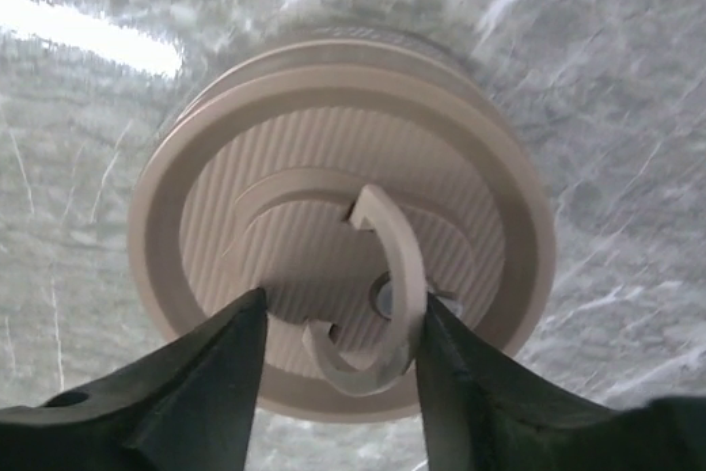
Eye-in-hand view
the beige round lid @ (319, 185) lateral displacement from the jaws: left 0.4 centimeters
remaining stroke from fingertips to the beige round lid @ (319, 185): 1.3 centimeters
